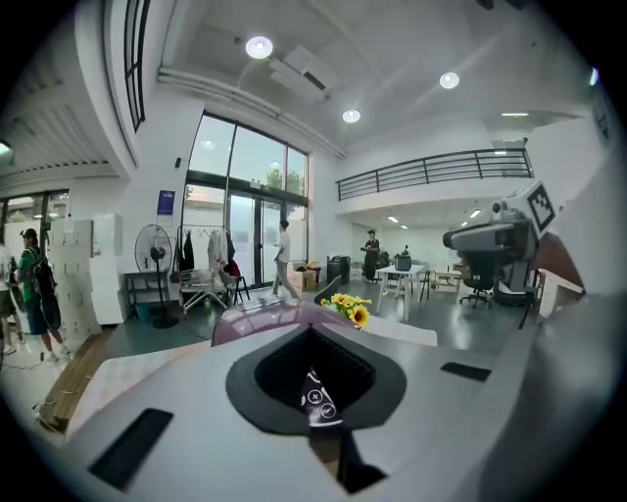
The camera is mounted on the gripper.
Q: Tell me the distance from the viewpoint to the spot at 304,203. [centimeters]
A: Close to 474.7 cm.
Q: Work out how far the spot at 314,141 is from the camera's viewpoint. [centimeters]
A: The spot at 314,141 sits about 442.1 cm away.
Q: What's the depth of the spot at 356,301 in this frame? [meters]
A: It's 0.604 m away.
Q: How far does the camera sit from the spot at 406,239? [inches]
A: I'd say 237.8 in.
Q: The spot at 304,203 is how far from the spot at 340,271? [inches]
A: Around 97.4 in.
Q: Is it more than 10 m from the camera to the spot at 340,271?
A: no
